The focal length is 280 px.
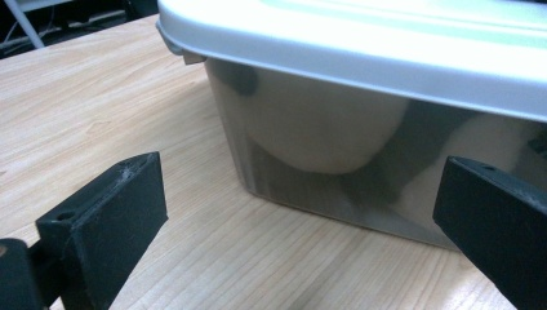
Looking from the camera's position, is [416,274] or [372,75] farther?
[416,274]

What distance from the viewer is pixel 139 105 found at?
276 mm

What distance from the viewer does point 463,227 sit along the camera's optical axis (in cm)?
8.2

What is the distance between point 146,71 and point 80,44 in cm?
12.0

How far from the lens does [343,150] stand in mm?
147

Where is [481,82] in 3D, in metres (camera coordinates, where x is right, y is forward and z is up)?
(0.074, 0.099, 0.026)

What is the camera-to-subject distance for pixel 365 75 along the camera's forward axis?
0.109 metres

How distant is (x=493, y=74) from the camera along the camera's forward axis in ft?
0.317

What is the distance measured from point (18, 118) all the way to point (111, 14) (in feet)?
6.531

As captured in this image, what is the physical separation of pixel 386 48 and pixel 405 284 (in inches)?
5.43

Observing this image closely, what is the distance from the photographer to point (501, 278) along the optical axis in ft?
0.236

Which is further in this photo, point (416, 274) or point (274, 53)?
point (416, 274)

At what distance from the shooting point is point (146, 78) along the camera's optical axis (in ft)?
1.003

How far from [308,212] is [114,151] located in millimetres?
169

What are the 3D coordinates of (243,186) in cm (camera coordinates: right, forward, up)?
(-2.3, 21.1, -2.4)

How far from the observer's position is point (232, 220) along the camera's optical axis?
194mm

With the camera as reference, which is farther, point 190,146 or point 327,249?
point 190,146
